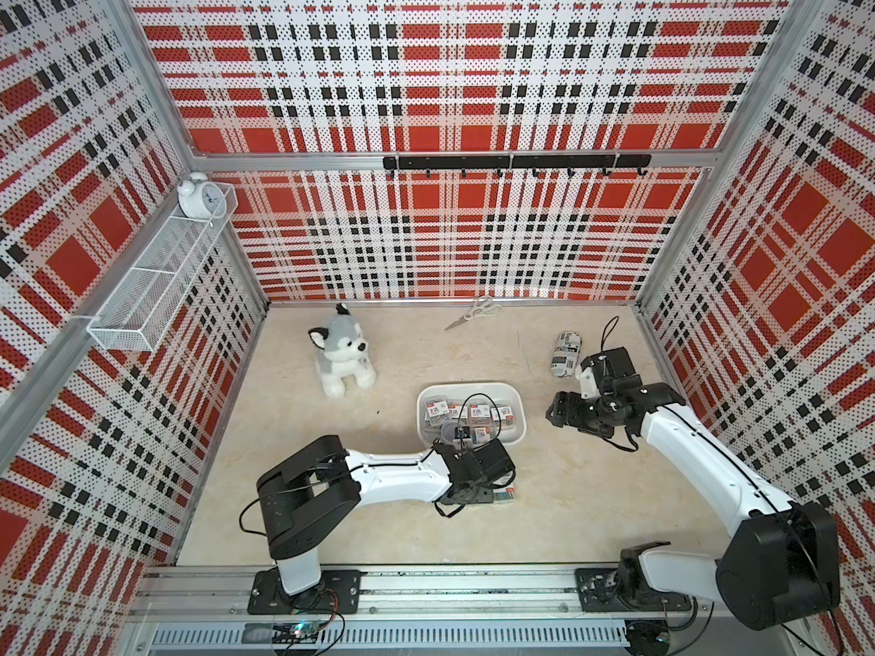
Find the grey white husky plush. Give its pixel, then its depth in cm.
(341, 357), 91.7 cm
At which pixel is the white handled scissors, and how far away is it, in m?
(483, 305), 1.226 m
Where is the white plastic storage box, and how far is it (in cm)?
(492, 412), 96.9 cm
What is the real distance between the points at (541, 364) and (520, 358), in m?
0.06
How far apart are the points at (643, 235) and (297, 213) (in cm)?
93.3
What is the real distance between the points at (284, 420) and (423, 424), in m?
0.34
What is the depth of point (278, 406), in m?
1.02
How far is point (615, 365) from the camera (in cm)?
66.5
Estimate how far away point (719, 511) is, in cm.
46.9
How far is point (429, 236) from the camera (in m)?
1.12
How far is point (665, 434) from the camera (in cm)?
54.1
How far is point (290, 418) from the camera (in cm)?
100.3
